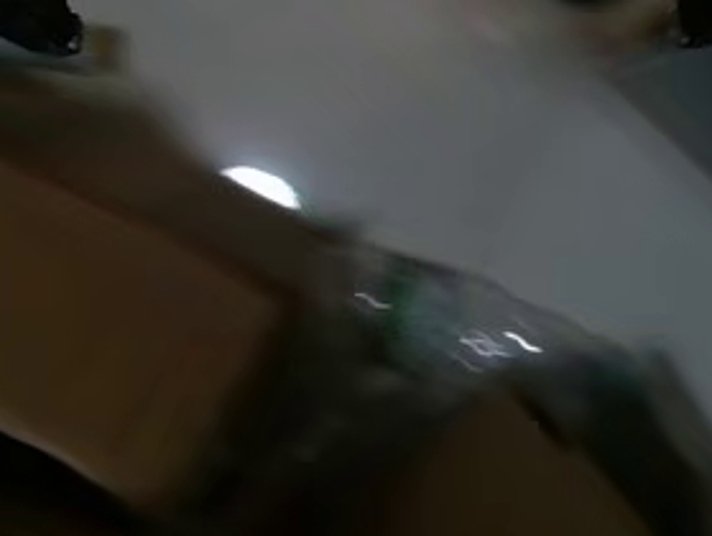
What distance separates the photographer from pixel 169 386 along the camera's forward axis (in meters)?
0.367

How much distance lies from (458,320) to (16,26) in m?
0.555

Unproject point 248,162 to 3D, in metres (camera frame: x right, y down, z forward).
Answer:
(-0.071, -0.069, 0.656)

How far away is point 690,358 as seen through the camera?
0.683 metres

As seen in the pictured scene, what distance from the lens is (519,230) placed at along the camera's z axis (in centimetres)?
66.5

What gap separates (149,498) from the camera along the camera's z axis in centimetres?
31.6

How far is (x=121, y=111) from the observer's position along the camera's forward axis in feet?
2.124

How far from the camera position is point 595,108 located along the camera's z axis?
653 millimetres

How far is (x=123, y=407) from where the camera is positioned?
34.3cm

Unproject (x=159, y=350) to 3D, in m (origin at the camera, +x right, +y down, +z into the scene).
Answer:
(-0.074, 0.031, 0.382)

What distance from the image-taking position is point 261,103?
0.649 meters

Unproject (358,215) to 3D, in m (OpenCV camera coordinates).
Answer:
(0.001, -0.035, 0.662)

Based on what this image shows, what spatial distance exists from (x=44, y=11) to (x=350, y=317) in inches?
21.32

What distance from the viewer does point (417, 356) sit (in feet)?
2.059
